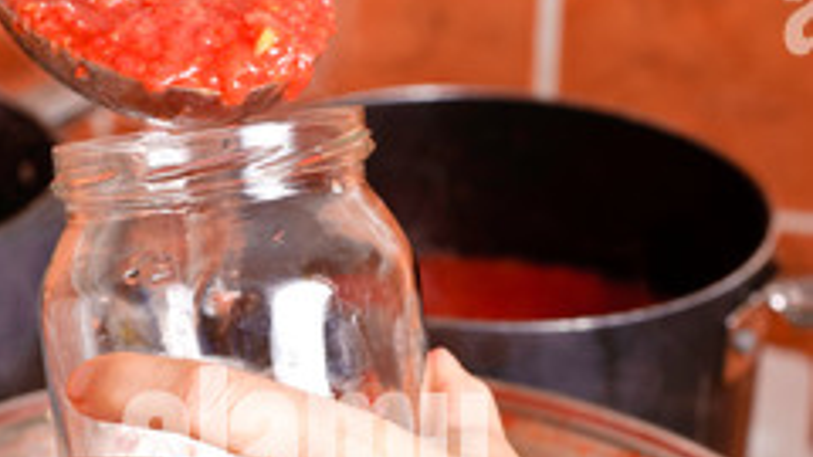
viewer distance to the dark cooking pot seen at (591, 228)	33.7 inches
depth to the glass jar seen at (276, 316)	24.0 inches
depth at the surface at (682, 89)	34.9 inches
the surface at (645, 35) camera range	34.7 inches
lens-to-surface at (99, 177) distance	23.3 inches
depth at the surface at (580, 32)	35.0 inches
